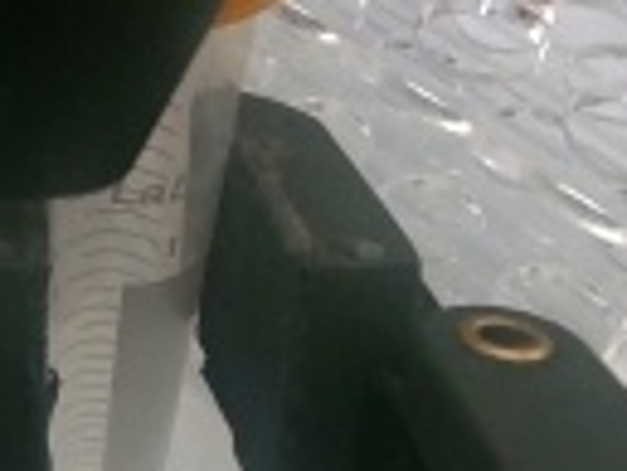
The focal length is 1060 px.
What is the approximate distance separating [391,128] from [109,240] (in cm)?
7.3

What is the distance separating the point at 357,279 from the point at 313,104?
8.9 centimetres

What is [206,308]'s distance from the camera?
0.320 ft

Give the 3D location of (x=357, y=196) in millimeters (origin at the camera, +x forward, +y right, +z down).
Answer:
(88, 3, -3)

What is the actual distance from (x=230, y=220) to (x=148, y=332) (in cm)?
1.3

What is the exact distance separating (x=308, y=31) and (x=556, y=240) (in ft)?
0.144

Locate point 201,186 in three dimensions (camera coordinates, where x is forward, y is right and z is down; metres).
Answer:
(0.087, -0.009, -0.004)

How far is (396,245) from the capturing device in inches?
3.24

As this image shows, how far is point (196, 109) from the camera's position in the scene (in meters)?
0.080

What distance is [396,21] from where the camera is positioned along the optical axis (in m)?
0.153

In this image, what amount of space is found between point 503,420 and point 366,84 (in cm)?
8.5

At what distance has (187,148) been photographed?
8.2 centimetres

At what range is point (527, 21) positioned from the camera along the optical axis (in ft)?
0.506

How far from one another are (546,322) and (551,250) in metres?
0.061

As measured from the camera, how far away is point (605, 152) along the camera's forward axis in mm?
139

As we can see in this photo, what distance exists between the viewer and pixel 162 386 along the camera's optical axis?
102mm

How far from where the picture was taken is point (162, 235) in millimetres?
88

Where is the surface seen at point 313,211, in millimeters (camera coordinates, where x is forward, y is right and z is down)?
(84, 0, -2)
